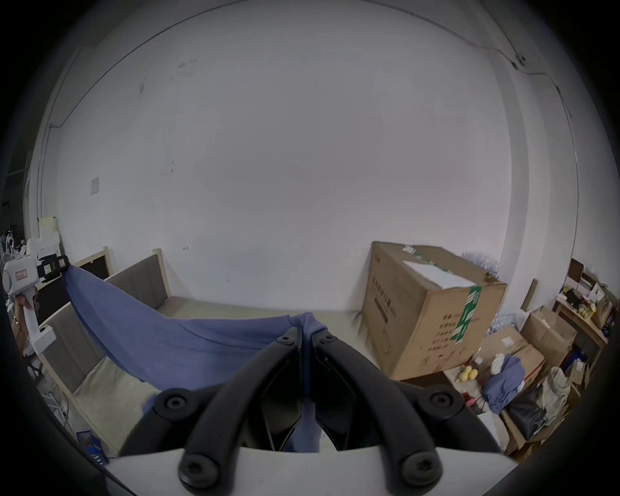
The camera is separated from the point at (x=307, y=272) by 1113 millimetres.
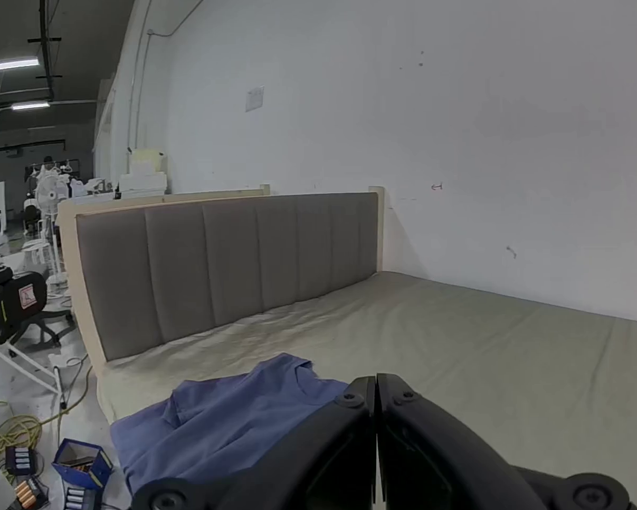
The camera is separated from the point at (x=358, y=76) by 1305 millimetres.
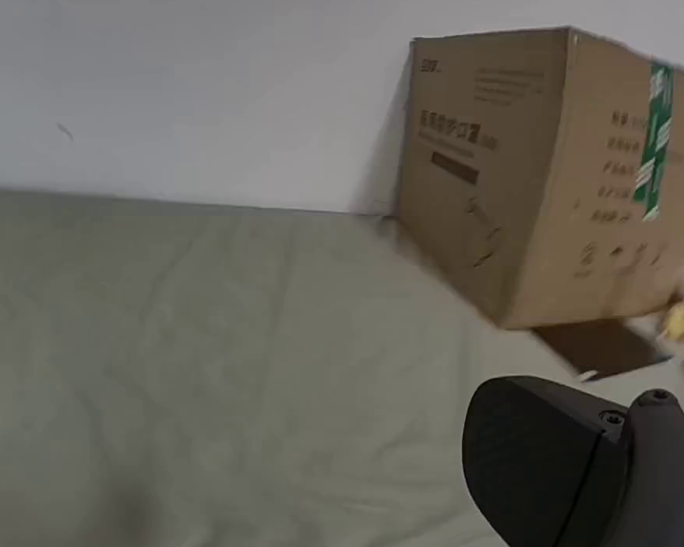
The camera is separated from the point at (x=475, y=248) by 849 millimetres.
